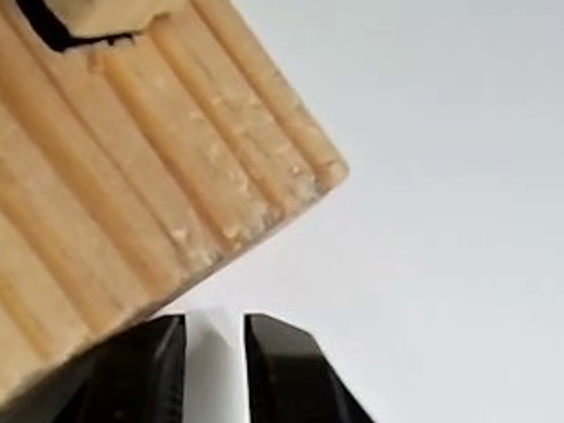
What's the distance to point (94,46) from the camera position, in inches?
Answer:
3.6in
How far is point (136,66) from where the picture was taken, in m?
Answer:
0.094m
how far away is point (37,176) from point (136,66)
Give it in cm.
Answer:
2.6cm
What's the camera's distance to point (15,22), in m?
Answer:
0.085m
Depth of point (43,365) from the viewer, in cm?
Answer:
6.9cm
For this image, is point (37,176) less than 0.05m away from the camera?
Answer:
No
